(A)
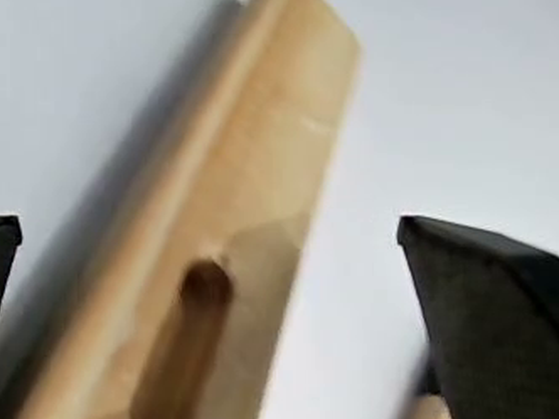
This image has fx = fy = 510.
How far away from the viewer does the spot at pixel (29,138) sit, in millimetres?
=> 105 millimeters
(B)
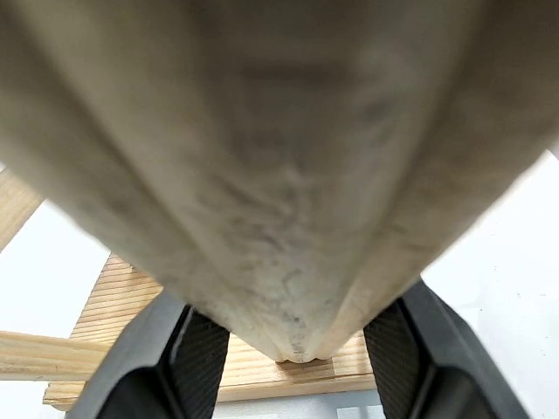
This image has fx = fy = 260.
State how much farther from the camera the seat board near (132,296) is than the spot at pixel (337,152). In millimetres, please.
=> 152 millimeters
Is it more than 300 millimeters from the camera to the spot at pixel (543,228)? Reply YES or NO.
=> NO
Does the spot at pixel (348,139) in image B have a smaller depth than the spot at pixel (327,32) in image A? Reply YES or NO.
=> YES
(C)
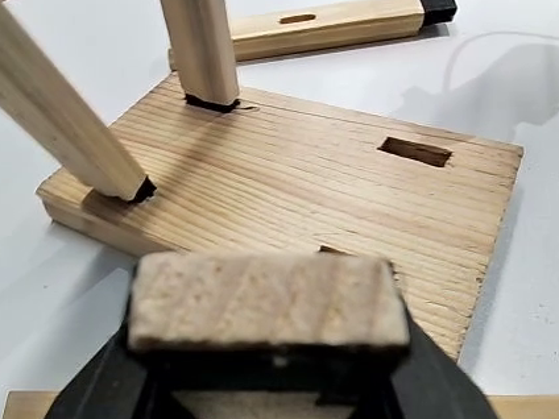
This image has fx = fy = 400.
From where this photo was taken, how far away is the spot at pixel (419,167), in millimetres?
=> 215 millimeters
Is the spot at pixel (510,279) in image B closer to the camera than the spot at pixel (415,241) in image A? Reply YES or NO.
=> NO
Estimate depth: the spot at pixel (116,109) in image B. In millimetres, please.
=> 33 millimeters
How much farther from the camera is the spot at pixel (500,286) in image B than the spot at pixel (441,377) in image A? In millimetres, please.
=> 102 millimeters
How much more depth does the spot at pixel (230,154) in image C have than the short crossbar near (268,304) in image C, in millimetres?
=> 173 millimeters
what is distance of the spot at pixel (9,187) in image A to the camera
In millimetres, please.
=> 99 millimeters
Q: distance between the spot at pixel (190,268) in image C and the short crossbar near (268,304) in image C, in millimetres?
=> 13 millimeters
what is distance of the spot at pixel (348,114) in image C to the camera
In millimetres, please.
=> 248 millimeters
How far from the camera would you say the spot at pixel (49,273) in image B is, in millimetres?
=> 277 millimeters
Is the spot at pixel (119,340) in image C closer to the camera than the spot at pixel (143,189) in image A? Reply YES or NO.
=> YES
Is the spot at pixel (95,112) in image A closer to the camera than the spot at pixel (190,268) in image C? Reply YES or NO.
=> NO
